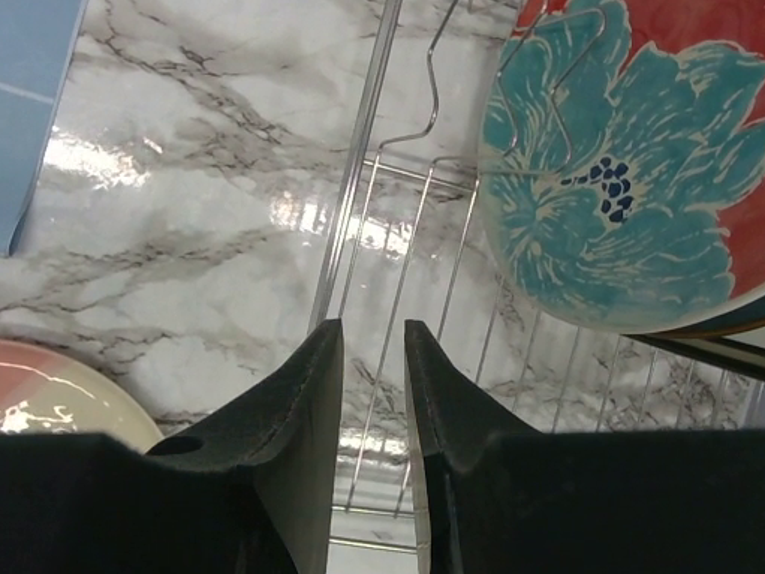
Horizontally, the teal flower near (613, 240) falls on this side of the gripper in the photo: right
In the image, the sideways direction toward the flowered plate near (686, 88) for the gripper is right.
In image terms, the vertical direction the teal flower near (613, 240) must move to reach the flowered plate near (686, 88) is up.
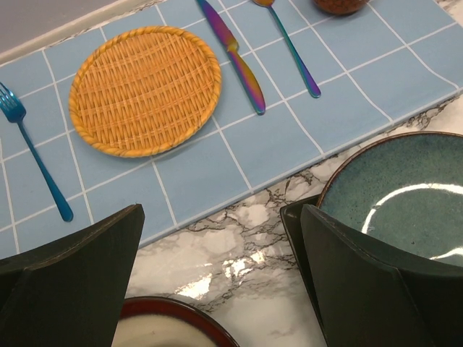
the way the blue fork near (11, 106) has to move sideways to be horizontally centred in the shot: right.
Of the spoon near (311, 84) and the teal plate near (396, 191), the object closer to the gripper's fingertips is the teal plate.
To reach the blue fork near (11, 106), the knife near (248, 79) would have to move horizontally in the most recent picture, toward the left.
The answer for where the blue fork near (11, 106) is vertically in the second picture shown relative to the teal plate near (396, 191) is up.
